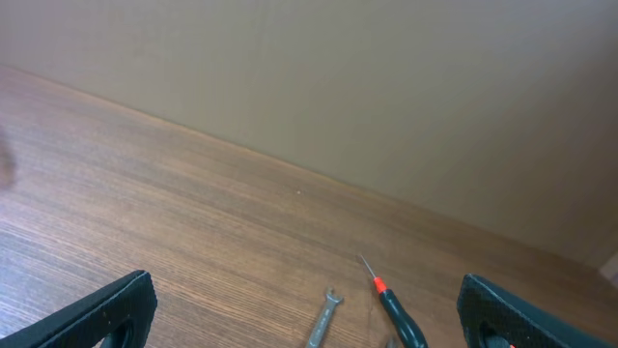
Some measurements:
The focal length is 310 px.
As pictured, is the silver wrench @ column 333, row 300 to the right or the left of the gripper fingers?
right
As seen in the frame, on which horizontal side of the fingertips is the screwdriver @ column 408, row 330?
right
